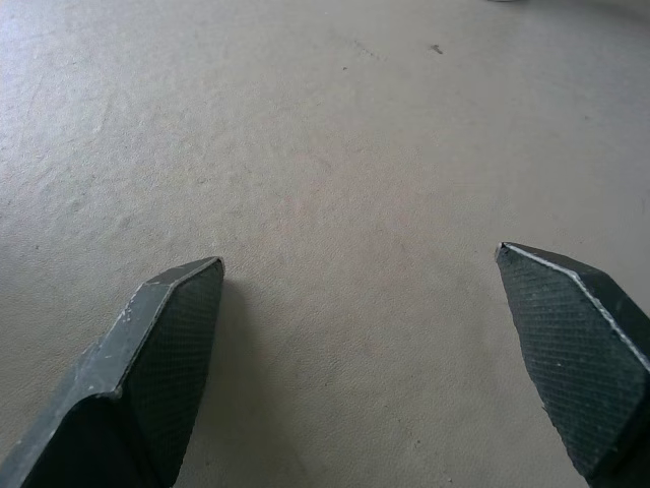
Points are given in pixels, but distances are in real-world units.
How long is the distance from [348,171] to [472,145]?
0.05 m

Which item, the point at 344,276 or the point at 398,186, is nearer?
the point at 344,276

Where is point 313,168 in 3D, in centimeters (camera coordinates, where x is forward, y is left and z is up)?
(13.0, 0.4, 2.5)

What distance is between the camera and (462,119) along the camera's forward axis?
0.512 feet

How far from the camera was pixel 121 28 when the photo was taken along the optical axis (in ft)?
0.52

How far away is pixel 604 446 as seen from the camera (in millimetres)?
63

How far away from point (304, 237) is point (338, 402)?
46 mm

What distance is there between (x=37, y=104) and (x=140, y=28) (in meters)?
0.06

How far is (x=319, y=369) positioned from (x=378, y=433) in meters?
0.02

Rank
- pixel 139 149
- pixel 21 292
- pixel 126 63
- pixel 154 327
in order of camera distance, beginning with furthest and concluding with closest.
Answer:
pixel 126 63 → pixel 139 149 → pixel 21 292 → pixel 154 327

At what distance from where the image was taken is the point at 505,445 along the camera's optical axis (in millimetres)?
89

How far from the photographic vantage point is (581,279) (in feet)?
0.23

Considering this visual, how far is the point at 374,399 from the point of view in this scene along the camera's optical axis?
9.1 centimetres

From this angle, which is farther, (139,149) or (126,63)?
(126,63)

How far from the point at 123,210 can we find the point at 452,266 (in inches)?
3.69

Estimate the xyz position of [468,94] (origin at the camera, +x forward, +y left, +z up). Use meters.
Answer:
(0.167, -0.061, 0.064)

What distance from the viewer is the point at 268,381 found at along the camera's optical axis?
0.09 meters

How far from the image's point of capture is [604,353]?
0.06 metres

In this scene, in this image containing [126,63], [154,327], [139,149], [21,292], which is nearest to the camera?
[154,327]

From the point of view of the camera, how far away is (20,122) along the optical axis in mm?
124

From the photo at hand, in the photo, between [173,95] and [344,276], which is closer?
[344,276]

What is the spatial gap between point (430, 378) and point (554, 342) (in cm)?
3.0

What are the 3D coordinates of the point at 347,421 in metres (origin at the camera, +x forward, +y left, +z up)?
(0.088, -0.005, -0.039)
